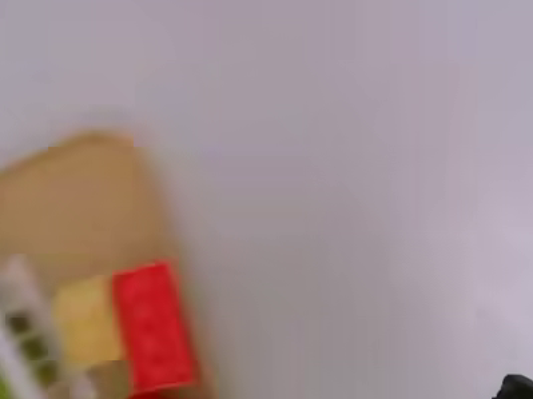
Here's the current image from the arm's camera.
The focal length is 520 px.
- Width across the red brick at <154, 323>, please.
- about 0.035 m
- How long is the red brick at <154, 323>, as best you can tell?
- about 0.064 m
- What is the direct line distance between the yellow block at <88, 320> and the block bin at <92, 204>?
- about 0.067 m
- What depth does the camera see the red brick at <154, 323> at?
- about 0.272 m
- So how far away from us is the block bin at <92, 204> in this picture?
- about 0.301 m
